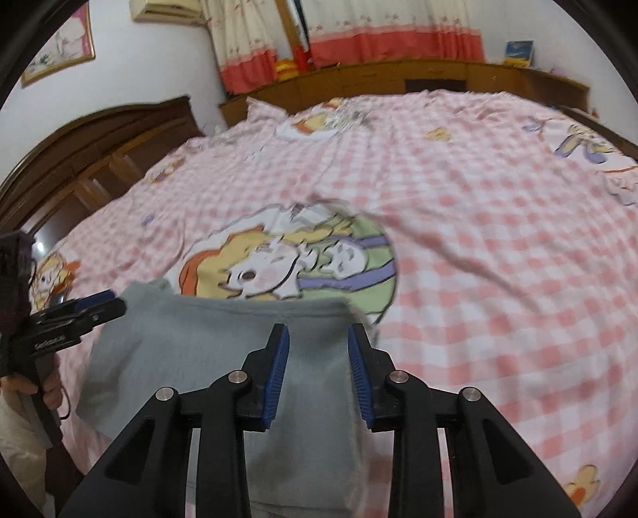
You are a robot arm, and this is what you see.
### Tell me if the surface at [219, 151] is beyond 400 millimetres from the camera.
yep

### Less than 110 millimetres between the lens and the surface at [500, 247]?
nope

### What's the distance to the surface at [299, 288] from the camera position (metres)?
approximately 0.228 metres

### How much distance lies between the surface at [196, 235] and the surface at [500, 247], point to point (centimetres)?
approximately 45.5 centimetres

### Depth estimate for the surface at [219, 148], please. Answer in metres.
approximately 0.791 metres

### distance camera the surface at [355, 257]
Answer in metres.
approximately 0.246 metres

